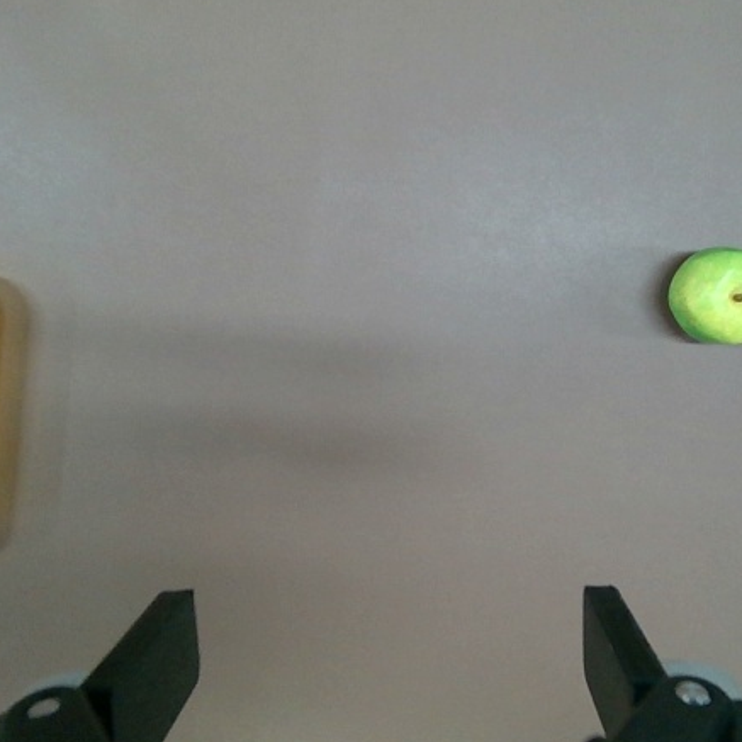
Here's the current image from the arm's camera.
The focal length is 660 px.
Operator: How far is the fingertip position from the round green apple at [725, 289], in cm?
Robot: 44.2 cm
